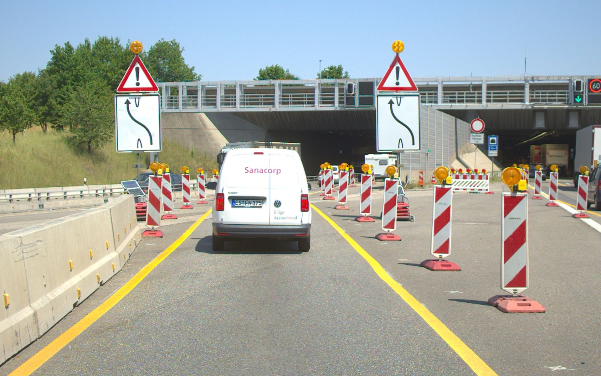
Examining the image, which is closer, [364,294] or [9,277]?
[9,277]

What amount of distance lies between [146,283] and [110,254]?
1.96ft

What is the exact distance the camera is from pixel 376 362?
8.60 meters

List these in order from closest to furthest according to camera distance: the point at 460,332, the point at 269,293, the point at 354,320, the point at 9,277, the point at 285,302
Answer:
the point at 9,277
the point at 460,332
the point at 354,320
the point at 285,302
the point at 269,293

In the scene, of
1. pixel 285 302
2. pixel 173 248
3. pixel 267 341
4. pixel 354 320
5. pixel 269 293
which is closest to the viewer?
pixel 267 341

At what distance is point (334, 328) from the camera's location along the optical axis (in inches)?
410

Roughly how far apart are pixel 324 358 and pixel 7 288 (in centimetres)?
258

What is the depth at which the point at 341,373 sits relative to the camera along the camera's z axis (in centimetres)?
801

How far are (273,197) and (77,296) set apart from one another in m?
7.18

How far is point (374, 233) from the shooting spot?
2444 centimetres

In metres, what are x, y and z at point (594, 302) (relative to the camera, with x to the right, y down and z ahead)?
(3.46, 1.37, 12.53)

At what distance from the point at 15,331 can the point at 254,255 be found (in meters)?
10.1

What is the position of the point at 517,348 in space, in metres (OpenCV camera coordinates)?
(1.89, 1.41, 9.27)

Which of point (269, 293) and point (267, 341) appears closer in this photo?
point (267, 341)

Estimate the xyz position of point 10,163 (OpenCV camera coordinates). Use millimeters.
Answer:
(-21252, -1546, 79227)

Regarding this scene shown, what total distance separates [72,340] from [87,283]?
237 cm

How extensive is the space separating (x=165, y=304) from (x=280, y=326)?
7.07 feet

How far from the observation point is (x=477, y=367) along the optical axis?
833 centimetres

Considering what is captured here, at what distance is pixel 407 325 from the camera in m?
10.6

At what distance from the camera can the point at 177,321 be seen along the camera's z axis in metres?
10.6

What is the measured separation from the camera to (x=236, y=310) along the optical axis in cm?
1155

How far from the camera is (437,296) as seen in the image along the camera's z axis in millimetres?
13078

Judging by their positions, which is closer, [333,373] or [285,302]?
[333,373]
